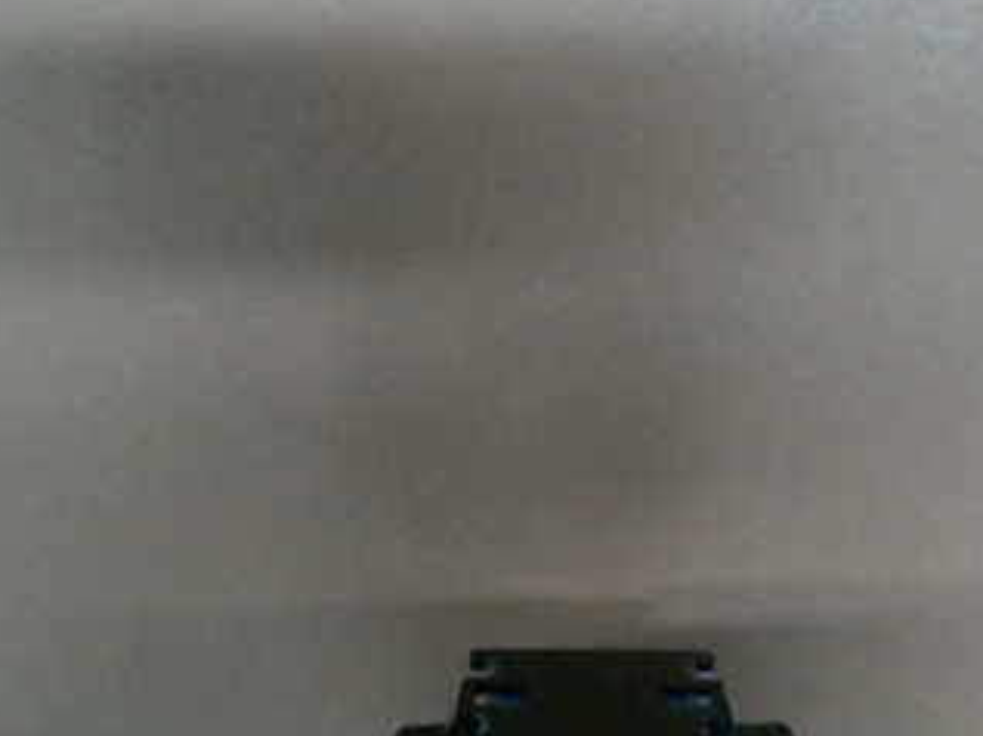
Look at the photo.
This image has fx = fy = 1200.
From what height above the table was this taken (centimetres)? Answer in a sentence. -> The camera is at 15.8 centimeters.
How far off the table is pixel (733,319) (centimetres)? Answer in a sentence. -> Its height is 0.0 centimeters.
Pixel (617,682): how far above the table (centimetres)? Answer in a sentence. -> It's 2.2 centimeters up.
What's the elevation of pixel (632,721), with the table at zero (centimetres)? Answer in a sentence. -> It's 3.1 centimeters up.
